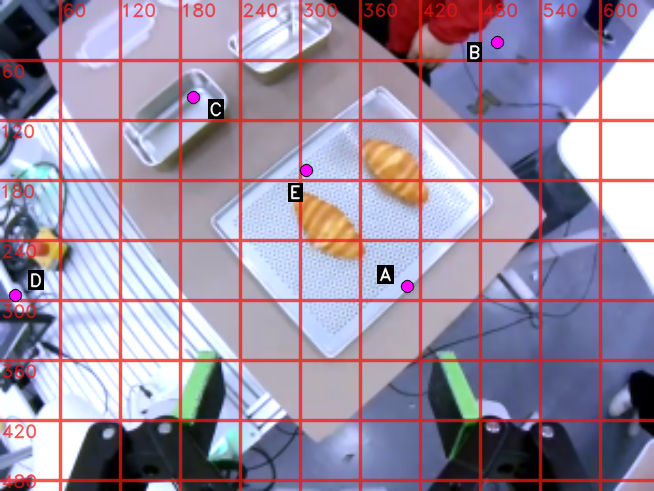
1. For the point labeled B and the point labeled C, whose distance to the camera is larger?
The point labeled B.
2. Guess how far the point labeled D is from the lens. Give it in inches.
~25.4 in.
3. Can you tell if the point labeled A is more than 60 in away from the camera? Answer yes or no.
No.
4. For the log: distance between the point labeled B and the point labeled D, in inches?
~95.7 in.
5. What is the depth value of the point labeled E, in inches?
~25.1 in.
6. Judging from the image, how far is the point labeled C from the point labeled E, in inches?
~10.7 in.
